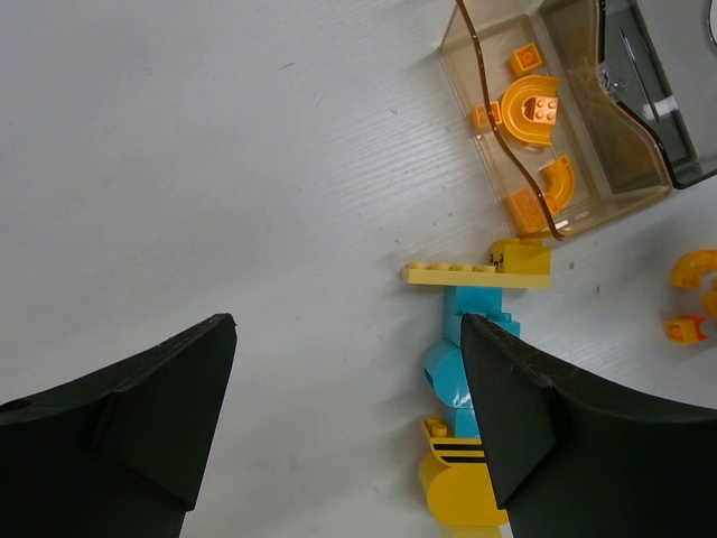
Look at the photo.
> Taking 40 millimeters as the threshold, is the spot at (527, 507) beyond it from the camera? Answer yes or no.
Yes
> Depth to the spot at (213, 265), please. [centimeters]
31.0 centimeters
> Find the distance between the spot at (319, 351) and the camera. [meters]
0.315 meters
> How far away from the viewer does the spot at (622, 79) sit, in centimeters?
32.1 centimeters
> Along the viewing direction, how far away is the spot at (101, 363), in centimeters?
30.8 centimeters
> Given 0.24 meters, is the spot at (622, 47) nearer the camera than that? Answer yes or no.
No
